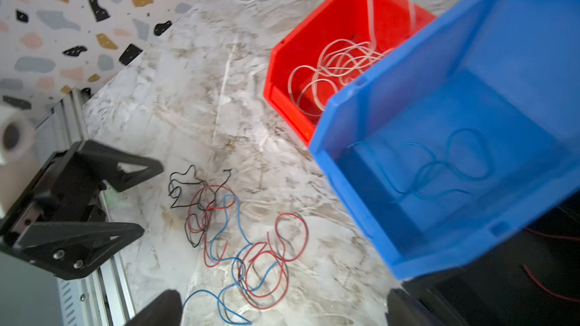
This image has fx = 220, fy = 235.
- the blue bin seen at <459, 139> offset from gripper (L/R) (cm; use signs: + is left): -20.7
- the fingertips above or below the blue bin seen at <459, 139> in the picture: below
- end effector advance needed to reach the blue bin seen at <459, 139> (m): 0.190
